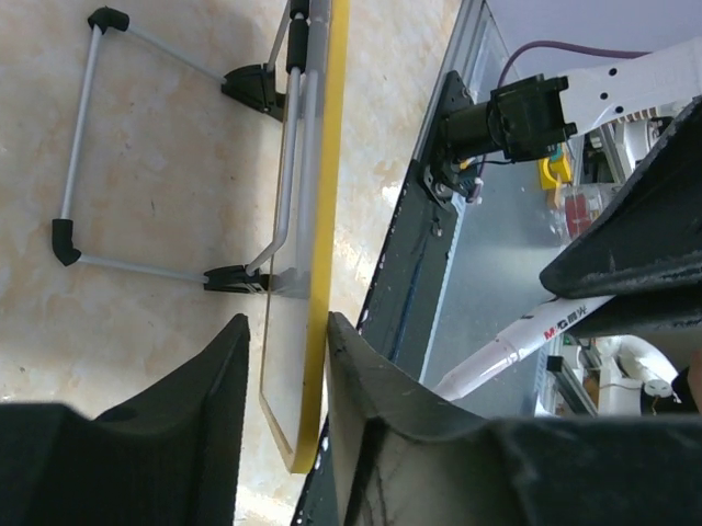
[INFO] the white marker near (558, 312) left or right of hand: right
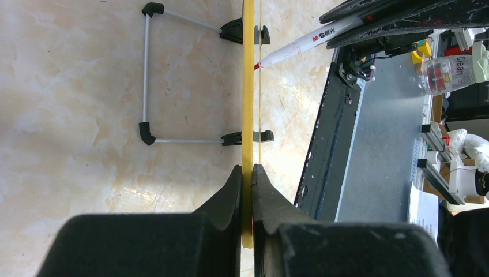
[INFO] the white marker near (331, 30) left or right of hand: right
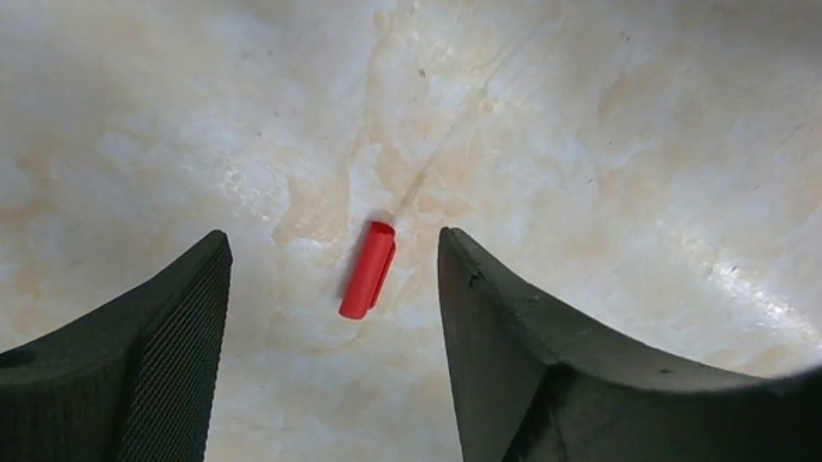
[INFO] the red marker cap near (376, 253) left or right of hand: right
